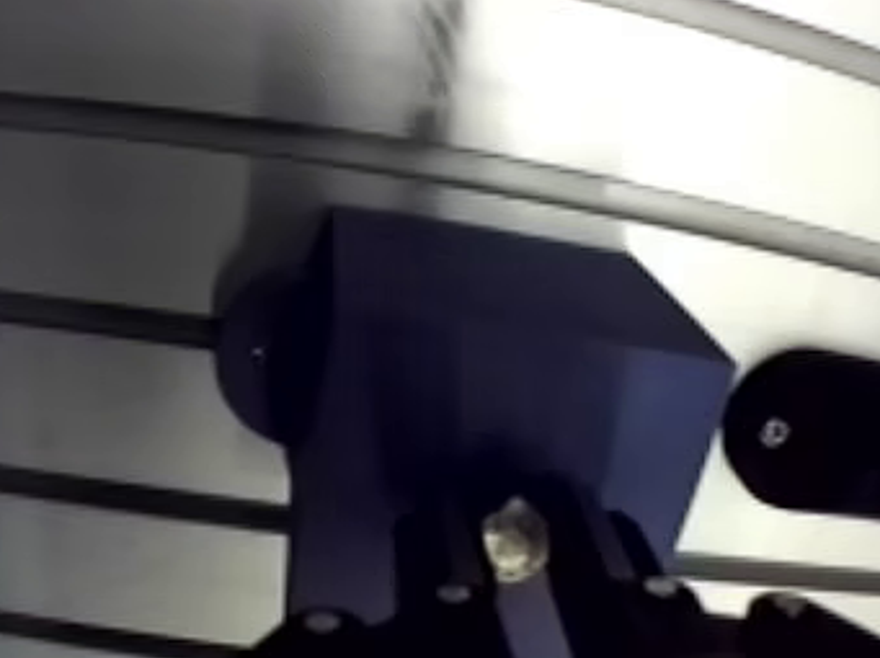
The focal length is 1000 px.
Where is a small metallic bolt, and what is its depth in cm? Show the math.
Pixel: (527, 548)
Opposite edges: (502, 507), (531, 576)
Apparent size = √((531 - 502)² + (576 - 507)²) = 75 px
Physical size ≈ 1.3 cm
Depth = focal length × physical size / apparent size = 1000 × 1.3 / 75 = 17.3 cm
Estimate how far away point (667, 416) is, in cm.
17.5
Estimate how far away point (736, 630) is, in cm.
12.9
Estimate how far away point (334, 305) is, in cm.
16.9
